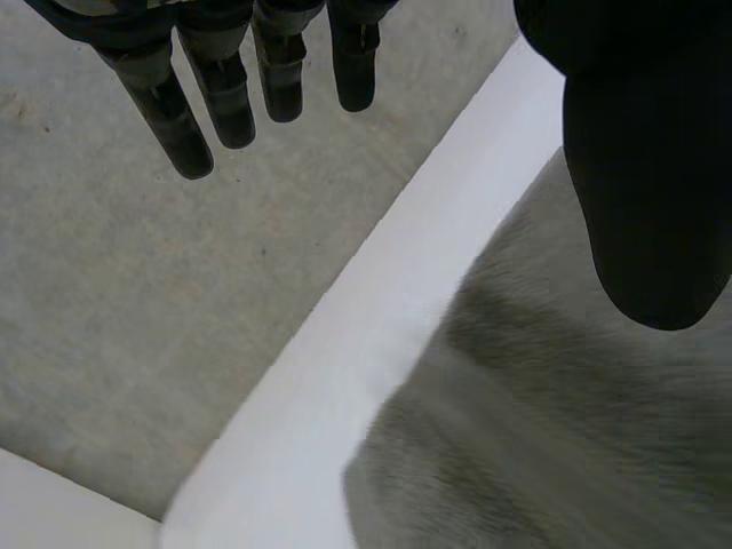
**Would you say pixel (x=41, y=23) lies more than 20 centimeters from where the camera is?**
yes

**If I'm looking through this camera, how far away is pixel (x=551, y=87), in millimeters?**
438 millimeters.

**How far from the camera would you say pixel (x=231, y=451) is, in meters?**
Around 0.52 meters.

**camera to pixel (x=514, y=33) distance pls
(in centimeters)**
67 centimeters, roughly.

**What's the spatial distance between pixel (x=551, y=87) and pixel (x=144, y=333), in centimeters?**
That's roughly 54 centimeters.

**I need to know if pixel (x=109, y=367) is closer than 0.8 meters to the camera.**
yes

